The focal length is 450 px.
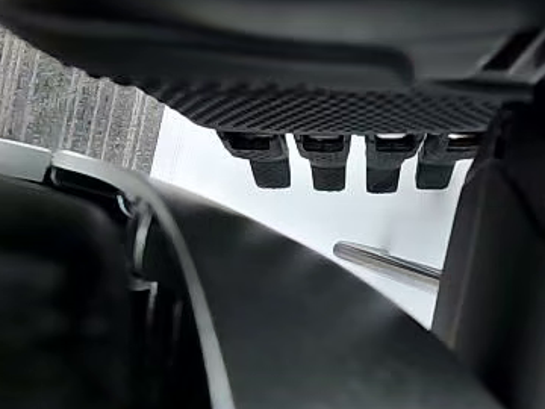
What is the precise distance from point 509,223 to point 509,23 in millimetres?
25

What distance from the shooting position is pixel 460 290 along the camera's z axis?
0.223 feet

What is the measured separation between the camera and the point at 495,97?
2.51 inches

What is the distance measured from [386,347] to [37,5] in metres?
0.055

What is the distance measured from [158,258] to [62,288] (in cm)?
4.9

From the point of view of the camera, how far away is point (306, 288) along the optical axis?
6.7cm

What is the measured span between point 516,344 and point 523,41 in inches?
1.49

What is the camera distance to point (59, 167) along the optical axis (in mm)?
195

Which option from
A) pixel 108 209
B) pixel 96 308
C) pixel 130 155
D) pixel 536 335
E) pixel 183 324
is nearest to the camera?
pixel 536 335

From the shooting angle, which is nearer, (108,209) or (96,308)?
(96,308)

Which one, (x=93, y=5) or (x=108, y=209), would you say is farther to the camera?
(x=108, y=209)

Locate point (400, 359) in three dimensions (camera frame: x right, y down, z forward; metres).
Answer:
(0.016, 0.020, 0.055)

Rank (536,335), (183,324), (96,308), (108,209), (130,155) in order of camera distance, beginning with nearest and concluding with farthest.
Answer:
(536,335) < (183,324) < (96,308) < (108,209) < (130,155)

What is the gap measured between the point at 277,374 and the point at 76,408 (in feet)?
0.231

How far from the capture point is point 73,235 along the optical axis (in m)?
0.147

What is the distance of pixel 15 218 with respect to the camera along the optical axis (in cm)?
15.5

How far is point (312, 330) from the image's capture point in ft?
0.194

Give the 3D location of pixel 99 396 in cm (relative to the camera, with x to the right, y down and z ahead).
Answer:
(-3.8, 4.3, 10.7)

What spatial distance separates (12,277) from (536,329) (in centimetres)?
13.5

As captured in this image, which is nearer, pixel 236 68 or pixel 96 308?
pixel 236 68

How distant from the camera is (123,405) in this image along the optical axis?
0.105m

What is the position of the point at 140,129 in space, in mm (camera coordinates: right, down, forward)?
(-164, -93, 651)

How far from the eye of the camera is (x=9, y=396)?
103 millimetres
